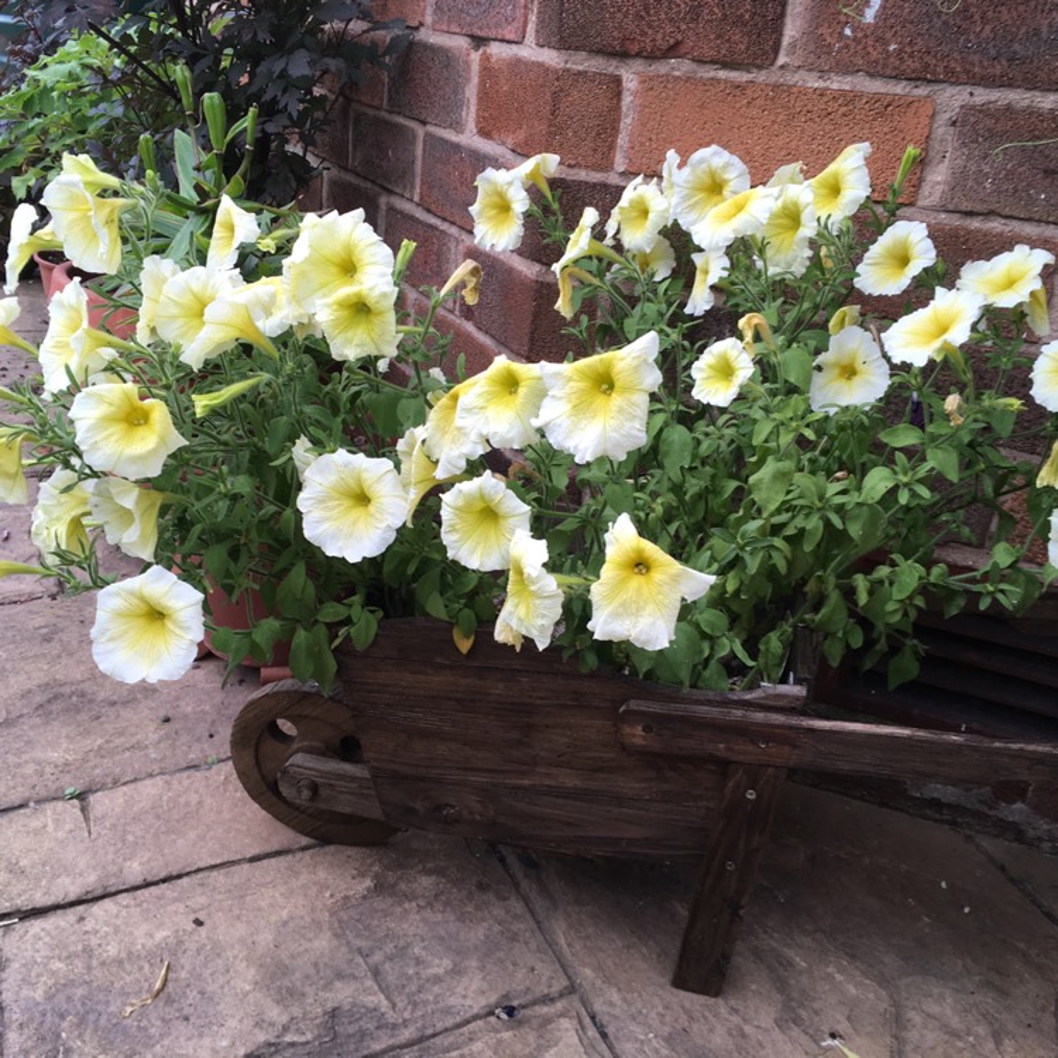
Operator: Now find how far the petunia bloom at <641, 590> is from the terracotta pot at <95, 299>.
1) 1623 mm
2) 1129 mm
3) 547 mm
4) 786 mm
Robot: 4) 786 mm
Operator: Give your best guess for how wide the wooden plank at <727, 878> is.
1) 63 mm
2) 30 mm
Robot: 2) 30 mm
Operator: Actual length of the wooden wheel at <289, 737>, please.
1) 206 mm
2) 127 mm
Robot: 2) 127 mm
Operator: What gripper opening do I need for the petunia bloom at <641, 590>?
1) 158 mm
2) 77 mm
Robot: 2) 77 mm
